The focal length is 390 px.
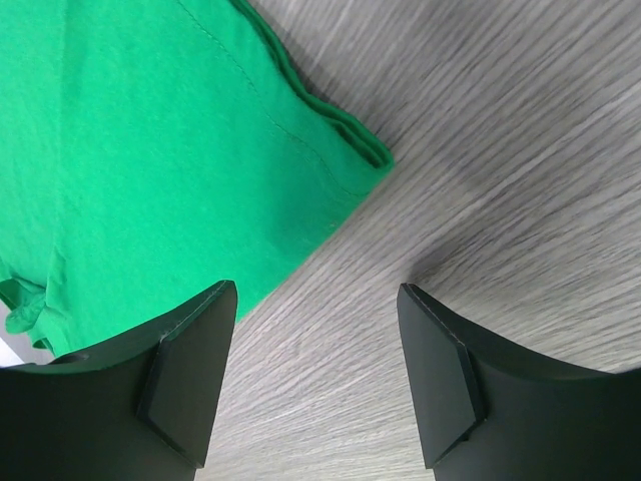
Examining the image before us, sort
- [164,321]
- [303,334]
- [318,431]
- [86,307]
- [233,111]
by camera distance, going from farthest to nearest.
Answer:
[86,307]
[318,431]
[303,334]
[233,111]
[164,321]

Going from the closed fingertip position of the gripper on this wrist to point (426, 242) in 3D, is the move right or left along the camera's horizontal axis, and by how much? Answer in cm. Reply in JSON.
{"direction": "right", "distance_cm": 4.0}

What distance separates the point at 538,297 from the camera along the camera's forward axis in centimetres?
12.6

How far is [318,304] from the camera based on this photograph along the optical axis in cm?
18.8

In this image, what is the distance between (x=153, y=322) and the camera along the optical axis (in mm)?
97

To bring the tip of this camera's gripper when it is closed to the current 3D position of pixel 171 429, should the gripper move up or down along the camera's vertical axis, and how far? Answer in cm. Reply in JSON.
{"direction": "down", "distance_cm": 2.4}

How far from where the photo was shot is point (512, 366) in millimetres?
68

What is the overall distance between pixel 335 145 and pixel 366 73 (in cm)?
2.6

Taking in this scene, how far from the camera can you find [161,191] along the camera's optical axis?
8.24 inches

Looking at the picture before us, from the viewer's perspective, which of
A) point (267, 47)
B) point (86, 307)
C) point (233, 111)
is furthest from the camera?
point (86, 307)

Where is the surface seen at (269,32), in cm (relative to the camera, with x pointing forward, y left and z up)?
(12.9, 1.7, 6.9)

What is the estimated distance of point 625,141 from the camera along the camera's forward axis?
0.309ft

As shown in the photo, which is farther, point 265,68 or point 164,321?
point 265,68

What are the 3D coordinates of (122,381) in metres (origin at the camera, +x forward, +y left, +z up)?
(0.065, 0.033, -0.023)

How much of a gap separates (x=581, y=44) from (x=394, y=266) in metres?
0.089

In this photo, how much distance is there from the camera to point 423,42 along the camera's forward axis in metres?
0.107

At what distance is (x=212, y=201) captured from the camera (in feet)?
0.625

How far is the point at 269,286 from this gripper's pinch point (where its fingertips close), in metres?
0.057

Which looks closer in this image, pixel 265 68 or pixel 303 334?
pixel 265 68

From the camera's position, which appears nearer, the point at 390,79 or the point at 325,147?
the point at 390,79

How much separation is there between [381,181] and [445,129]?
2.9cm

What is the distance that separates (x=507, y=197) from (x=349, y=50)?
2.57 inches

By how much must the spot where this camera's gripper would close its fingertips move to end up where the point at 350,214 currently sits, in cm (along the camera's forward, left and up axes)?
(0.1, -1.4, 2.8)

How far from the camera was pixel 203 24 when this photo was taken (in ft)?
0.463

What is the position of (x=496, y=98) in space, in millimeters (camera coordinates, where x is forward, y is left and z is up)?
(104, -47, 38)

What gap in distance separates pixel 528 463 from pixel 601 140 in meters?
0.079

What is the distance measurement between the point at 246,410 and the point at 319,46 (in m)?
0.265
